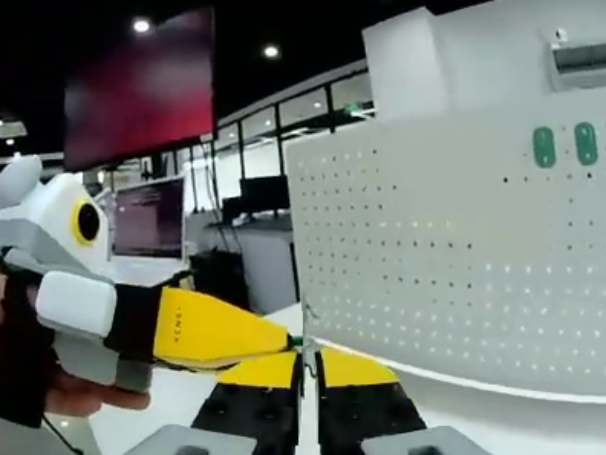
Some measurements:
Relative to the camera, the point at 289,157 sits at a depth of two feet.
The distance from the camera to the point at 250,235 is nine feet.
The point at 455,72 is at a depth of eight feet.
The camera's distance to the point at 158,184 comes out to three feet.
